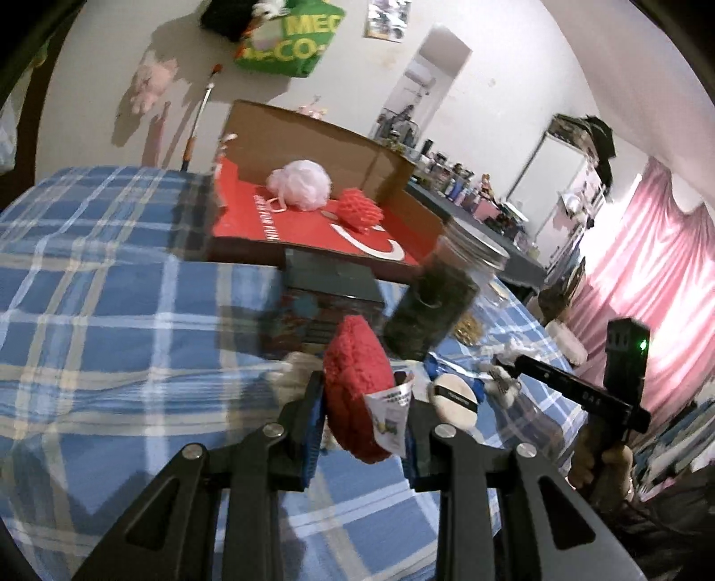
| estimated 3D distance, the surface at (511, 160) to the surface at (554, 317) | 1.3m |
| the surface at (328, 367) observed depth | 0.1m |
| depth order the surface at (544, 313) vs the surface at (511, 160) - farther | The surface at (544, 313) |
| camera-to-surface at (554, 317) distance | 1.8m |
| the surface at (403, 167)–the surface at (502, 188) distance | 1.8m |
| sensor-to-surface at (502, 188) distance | 1.8m |
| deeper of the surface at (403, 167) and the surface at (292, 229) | The surface at (403, 167) |
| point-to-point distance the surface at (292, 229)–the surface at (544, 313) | 2.3m |
